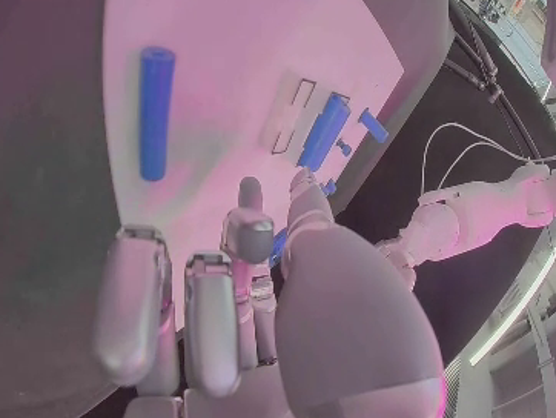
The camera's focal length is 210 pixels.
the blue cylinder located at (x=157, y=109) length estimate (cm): 5.0
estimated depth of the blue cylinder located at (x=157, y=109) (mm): 69
